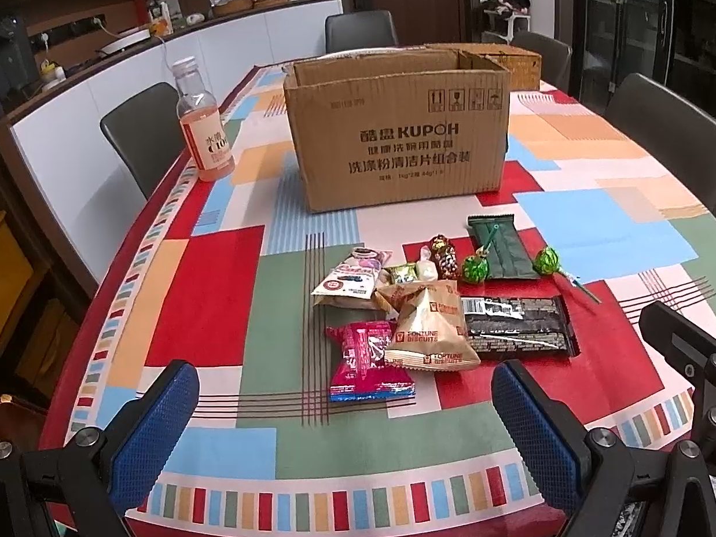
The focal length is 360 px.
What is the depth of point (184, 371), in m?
0.10
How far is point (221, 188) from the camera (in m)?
0.49
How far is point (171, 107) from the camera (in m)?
0.93
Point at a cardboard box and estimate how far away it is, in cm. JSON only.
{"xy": [399, 125], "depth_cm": 32.9}
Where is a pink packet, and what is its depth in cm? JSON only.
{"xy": [363, 375], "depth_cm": 22.3}
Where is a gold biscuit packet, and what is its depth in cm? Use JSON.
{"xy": [430, 337], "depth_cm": 21.8}
